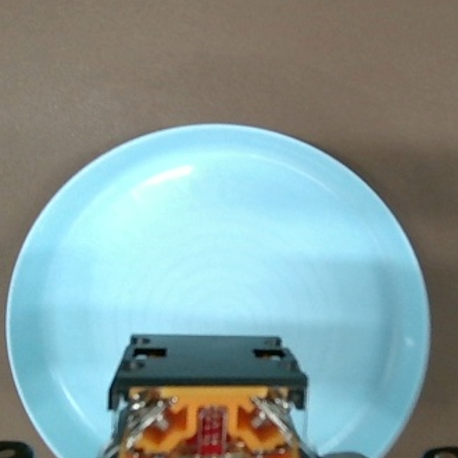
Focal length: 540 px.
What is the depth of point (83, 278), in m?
0.240
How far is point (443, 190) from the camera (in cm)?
24.9
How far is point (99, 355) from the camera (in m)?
0.248
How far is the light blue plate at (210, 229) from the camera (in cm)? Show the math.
Actual size ≈ 18.3 cm
Edges: (8, 294), (424, 290)
Size in pixels = sqrt((424 - 8)^2 + (294 - 290)^2) = 416 px
Depth = focal length * actual size / size in pixels = 540 * 18.3 / 416 = 23.8 cm
